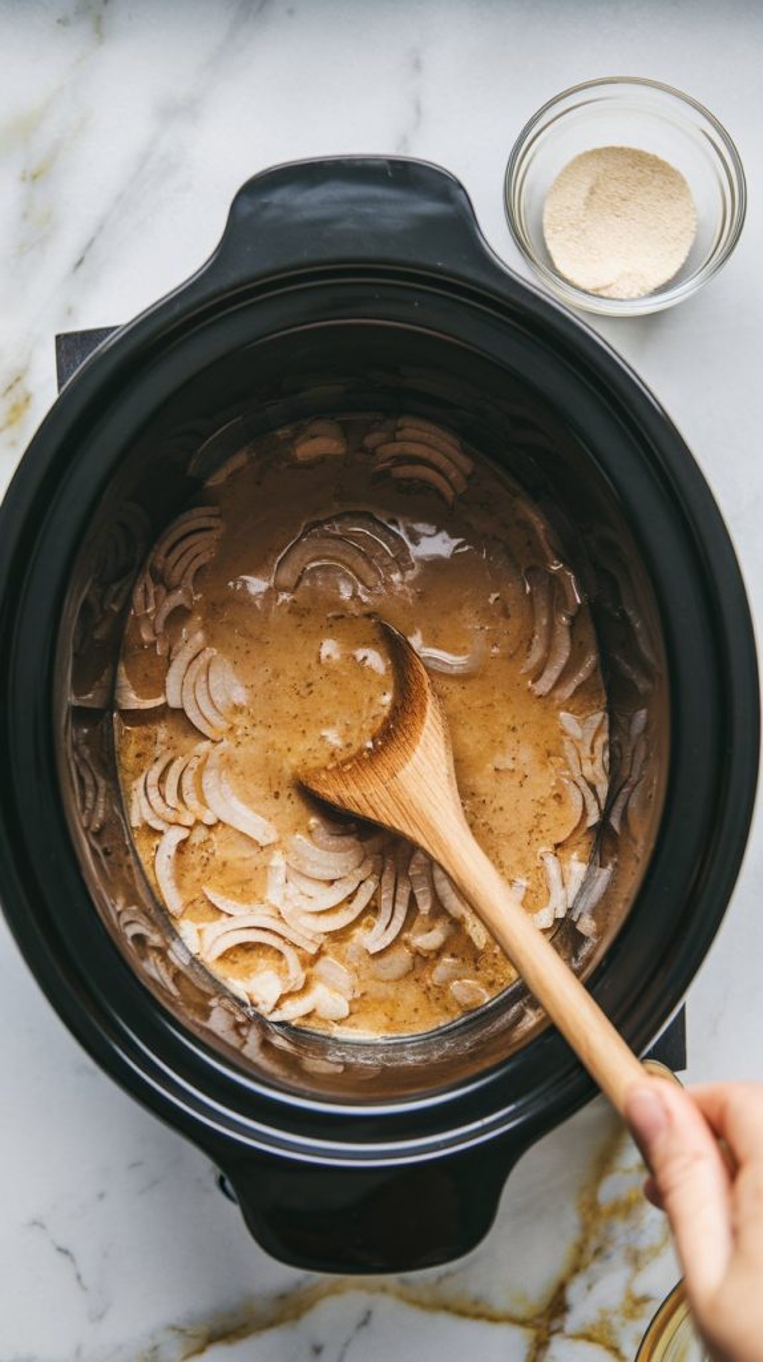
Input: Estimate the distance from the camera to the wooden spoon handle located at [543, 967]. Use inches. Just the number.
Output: 23.0
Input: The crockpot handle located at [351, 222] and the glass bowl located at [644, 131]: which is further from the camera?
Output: glass bowl
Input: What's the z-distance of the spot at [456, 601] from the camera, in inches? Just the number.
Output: 27.7
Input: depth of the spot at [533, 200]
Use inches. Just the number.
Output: 28.8
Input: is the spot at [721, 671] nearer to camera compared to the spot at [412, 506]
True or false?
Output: true
